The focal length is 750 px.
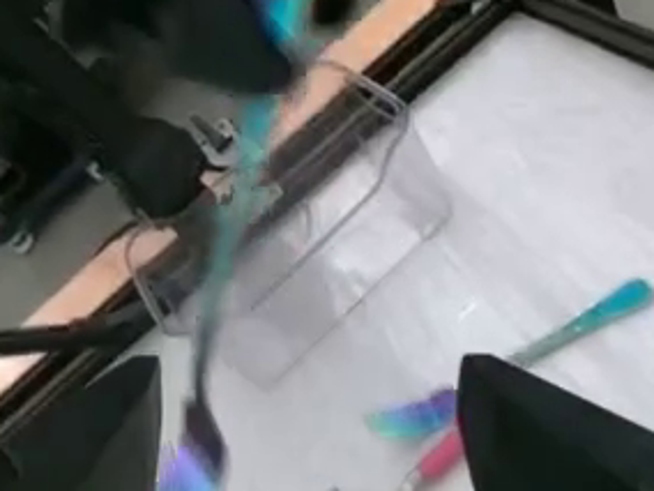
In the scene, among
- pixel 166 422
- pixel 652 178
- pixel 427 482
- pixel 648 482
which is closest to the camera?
pixel 648 482

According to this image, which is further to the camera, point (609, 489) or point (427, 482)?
point (427, 482)

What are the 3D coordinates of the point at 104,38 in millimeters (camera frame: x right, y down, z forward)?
(-68, -63, 219)

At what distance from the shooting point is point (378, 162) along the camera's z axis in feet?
2.30

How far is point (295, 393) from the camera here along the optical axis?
0.60 metres

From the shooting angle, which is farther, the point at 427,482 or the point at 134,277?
the point at 134,277

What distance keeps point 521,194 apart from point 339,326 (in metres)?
0.18

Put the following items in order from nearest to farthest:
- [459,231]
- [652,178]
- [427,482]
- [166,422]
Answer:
1. [427,482]
2. [652,178]
3. [459,231]
4. [166,422]

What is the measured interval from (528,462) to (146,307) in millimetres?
686

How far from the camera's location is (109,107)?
62.5 cm

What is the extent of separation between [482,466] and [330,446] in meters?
0.47

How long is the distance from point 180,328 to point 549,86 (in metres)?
0.40

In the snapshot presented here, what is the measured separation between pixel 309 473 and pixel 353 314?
5.35 inches

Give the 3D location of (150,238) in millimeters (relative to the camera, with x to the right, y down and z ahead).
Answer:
(-186, -7, 765)

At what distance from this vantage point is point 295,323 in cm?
64.8

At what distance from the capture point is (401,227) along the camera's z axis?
2.128 ft

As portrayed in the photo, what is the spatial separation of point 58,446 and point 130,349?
2.315 ft

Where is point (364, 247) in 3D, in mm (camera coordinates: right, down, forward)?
(30, 2, 657)

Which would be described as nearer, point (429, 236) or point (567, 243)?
point (567, 243)

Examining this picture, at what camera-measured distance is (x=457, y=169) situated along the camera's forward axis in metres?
0.66

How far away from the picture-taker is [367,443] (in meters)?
0.54

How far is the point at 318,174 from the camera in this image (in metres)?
0.74

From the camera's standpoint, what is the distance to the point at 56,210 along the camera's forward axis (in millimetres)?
2842
